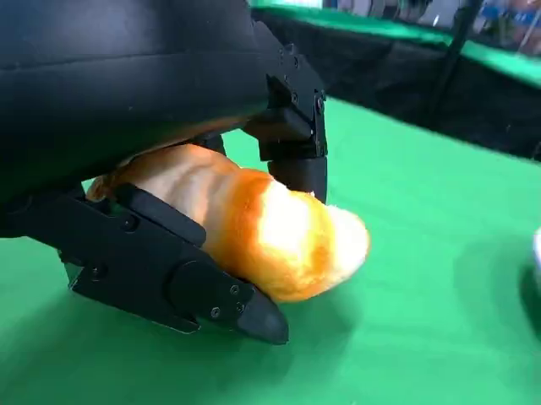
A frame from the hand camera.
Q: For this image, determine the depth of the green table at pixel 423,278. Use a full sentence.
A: In this image, the depth of the green table at pixel 423,278 is roughly 19.1 centimeters.
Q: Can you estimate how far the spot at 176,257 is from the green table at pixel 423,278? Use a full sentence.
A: The green table at pixel 423,278 and the spot at 176,257 sit about 15.5 centimeters from each other.
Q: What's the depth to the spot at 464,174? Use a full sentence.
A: The photo places the spot at 464,174 at a depth of 35.2 centimeters.
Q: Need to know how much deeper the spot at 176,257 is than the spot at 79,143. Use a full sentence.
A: The spot at 176,257 sits deeper in the scene than the spot at 79,143, by 2.8 centimeters.
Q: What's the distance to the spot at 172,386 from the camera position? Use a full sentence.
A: Seen from the camera, the spot at 172,386 lies at a depth of 11.6 centimeters.
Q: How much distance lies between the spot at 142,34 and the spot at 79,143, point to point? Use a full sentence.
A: Taking depth into account, the spot at 142,34 and the spot at 79,143 are 2.4 centimeters apart.
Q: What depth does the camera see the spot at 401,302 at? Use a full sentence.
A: The distance between the camera and the spot at 401,302 comes out to 17.1 centimeters.
